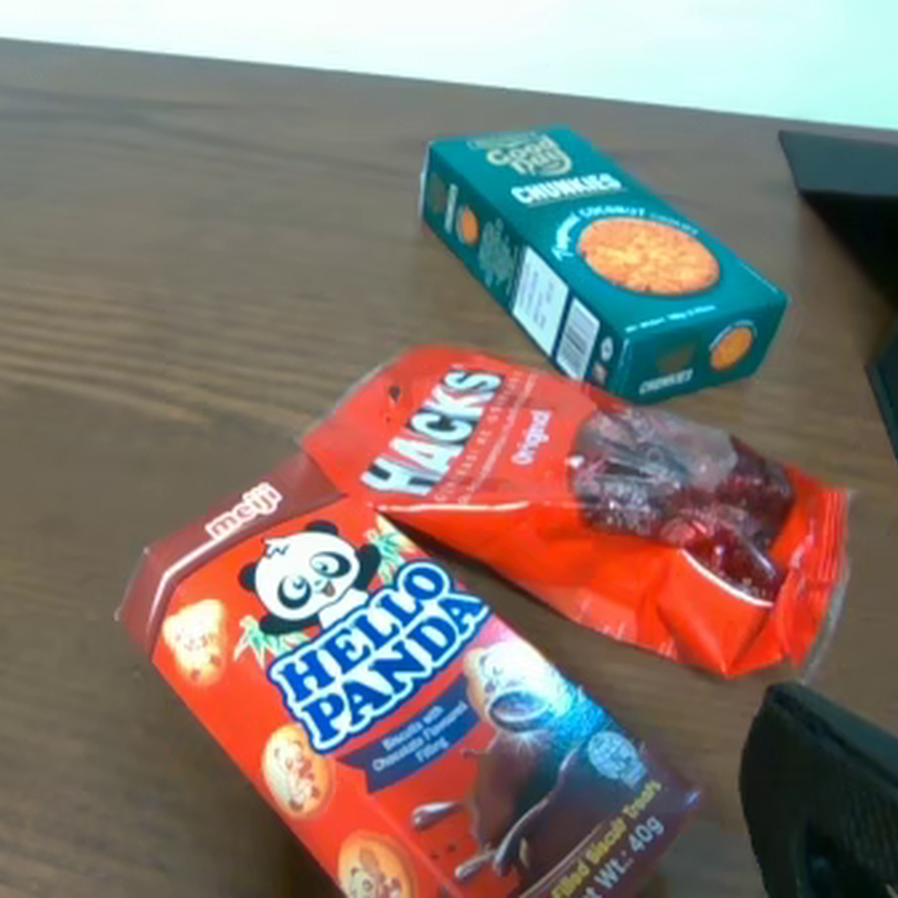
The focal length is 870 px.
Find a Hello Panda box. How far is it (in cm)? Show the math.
Location: (446, 768)
Endpoints: (294, 833), (489, 607)
Apparent size = √((489 - 294)² + (833 - 607)²) = 298 px
Physical size ≈ 7.2 cm
Distance = focal length · physical size / apparent size = 870 · 7.2 / 298 = 21.0 cm
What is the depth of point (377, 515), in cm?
24.5
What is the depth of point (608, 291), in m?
0.33
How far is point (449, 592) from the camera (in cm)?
22.7
